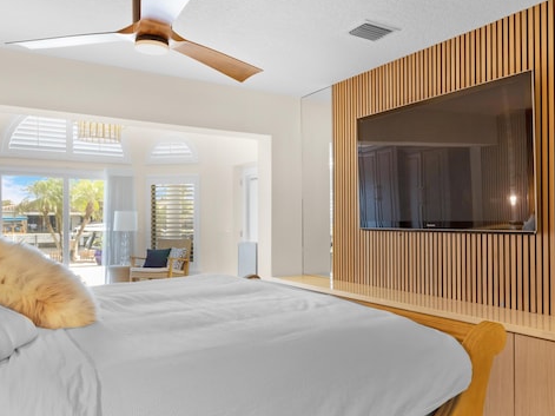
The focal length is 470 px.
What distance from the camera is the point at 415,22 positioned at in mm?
3046

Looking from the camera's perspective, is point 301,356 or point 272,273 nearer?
point 301,356

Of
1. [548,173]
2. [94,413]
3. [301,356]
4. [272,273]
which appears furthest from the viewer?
[272,273]

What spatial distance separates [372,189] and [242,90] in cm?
173

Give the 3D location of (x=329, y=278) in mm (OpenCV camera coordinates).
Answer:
(517, 702, 4629)

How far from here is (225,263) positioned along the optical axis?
7149mm

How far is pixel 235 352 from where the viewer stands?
142cm

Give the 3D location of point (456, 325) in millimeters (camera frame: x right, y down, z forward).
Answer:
(761, 501, 1943)

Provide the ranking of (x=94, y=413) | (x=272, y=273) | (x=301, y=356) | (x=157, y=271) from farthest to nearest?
(x=157, y=271), (x=272, y=273), (x=301, y=356), (x=94, y=413)

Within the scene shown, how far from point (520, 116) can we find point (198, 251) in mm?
5235

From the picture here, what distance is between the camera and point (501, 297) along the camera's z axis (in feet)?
9.73

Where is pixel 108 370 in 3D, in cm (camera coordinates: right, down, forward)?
(-44, 43, 127)

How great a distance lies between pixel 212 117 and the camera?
4.60 metres

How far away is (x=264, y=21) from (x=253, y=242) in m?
3.92

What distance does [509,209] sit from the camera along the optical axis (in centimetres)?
280

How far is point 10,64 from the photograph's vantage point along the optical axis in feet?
12.4

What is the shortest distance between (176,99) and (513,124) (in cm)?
292

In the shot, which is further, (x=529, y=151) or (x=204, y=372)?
(x=529, y=151)

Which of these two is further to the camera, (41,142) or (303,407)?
(41,142)

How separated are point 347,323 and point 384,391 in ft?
1.05

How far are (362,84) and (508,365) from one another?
2.72m

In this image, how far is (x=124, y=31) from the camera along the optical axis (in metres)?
2.19

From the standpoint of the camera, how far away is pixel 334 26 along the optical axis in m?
3.15
